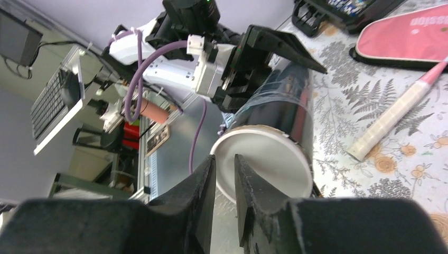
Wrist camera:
Operator: how much left or right till im lined up with the white cap located at (264, 164)
Report lengths in centimeters. Return JSON. Positive means left.
Robot: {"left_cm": -2.5}
